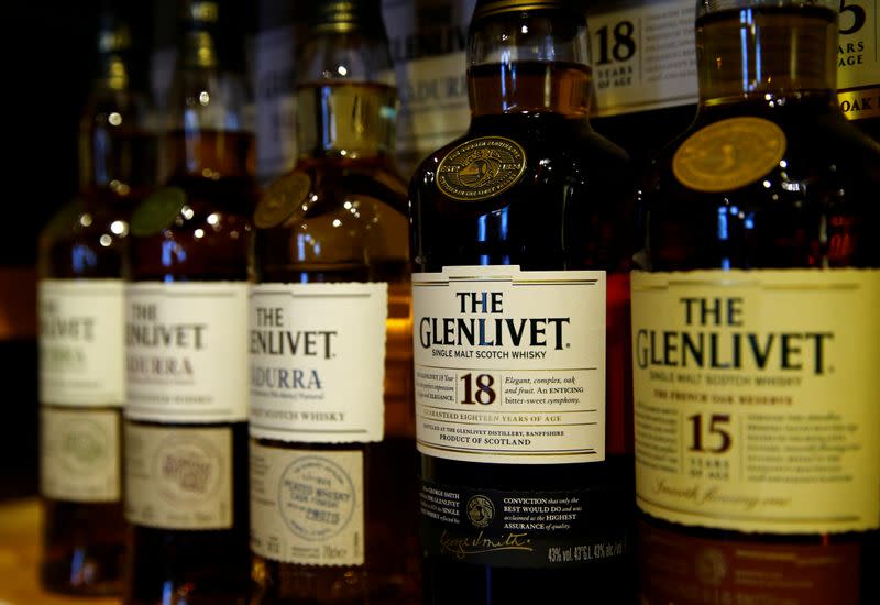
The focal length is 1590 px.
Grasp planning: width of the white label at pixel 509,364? 7.8 cm
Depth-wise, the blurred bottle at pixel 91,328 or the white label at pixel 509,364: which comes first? The white label
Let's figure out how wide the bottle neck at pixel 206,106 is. 3.5 cm
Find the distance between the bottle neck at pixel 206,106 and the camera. 71.0 cm
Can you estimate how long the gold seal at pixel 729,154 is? 3.8 cm
